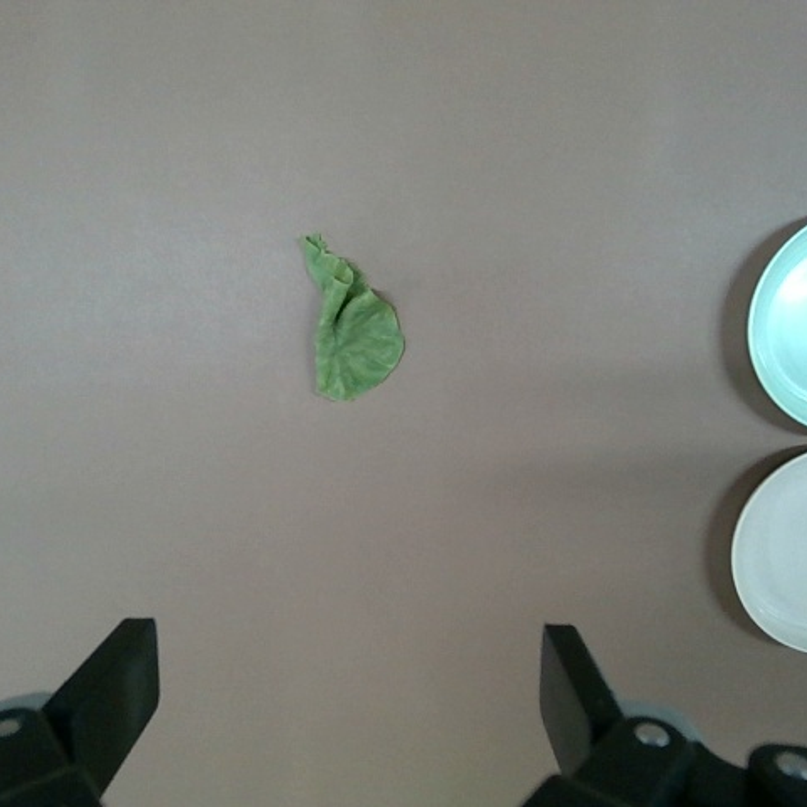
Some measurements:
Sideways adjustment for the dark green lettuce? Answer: left 2.9 centimeters
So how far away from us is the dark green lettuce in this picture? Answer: 57.9 centimeters
